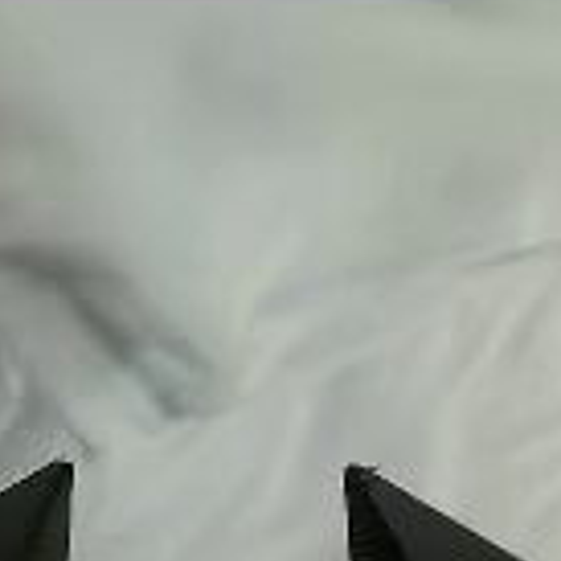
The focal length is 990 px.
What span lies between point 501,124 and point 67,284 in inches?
4.02

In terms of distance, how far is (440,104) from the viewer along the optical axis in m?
0.21

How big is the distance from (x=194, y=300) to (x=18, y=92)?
0.189 ft

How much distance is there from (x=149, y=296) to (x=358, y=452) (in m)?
0.08

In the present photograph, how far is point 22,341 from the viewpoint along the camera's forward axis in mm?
189

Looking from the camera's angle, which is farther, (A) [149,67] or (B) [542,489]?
(B) [542,489]

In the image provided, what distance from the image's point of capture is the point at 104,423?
8.13 inches

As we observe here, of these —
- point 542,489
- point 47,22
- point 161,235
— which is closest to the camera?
point 47,22

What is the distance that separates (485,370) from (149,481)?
9.3cm

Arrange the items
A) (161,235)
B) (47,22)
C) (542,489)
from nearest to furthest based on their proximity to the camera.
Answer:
1. (47,22)
2. (161,235)
3. (542,489)

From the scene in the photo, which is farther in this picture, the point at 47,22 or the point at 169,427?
the point at 169,427

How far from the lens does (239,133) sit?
0.19 m

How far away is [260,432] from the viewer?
229 mm

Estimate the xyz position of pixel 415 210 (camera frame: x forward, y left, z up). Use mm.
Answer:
(222, -30, 15)

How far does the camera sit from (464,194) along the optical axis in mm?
226

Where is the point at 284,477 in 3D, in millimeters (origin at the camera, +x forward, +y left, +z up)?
(239, -1, -48)

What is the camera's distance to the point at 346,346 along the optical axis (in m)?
0.23

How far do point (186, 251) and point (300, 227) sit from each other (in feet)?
0.09

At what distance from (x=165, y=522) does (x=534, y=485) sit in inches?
4.69

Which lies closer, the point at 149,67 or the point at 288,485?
the point at 149,67

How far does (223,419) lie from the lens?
0.728 feet

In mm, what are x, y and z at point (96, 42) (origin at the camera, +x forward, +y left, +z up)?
(171, 32, 41)

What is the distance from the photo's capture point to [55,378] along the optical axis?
19.6 cm
